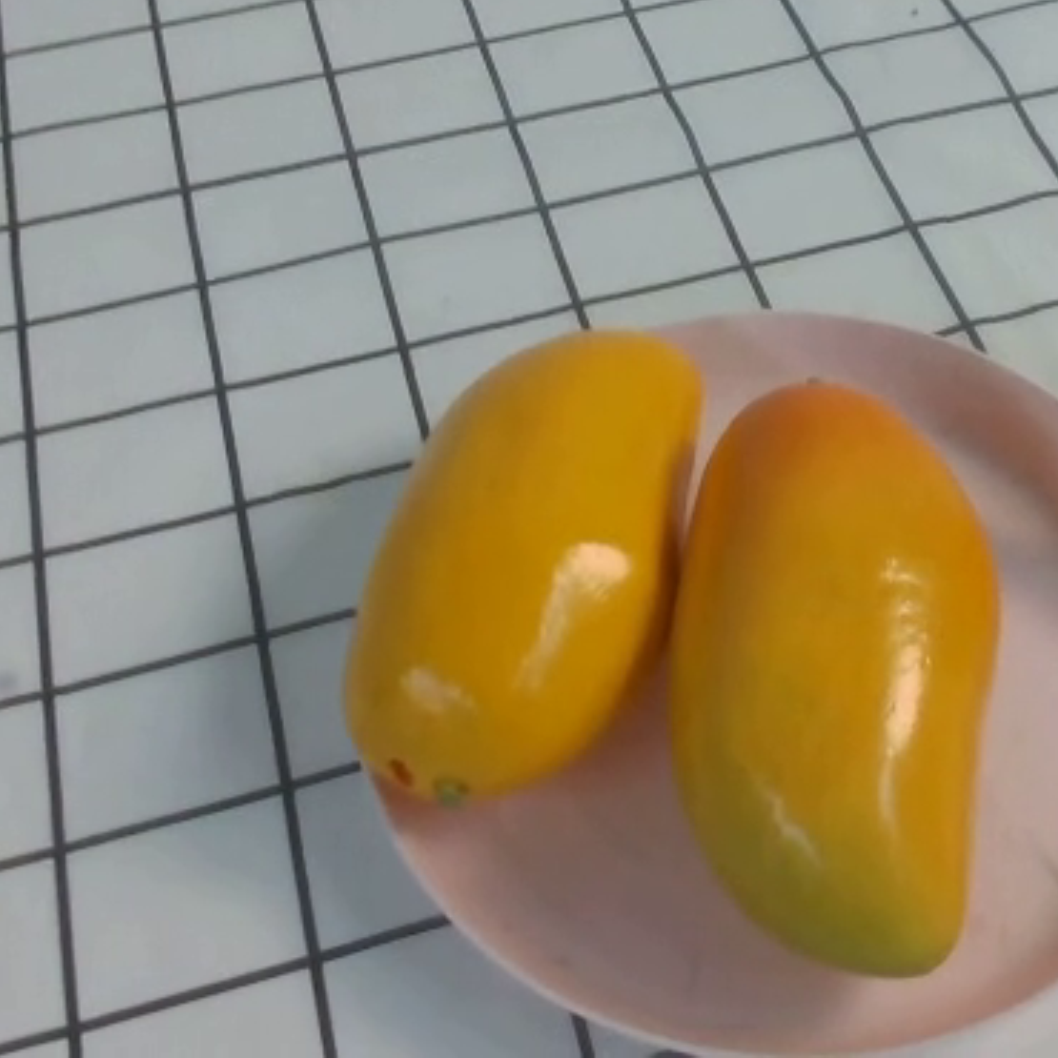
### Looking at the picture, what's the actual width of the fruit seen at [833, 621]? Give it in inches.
About 2.4 inches.

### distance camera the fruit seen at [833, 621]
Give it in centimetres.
Estimated at 32.4 centimetres.

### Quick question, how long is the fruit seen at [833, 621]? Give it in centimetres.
around 11.2 centimetres

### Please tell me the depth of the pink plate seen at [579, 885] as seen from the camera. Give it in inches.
14.0 inches from the camera.

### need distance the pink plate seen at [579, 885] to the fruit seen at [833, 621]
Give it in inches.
3.3 inches

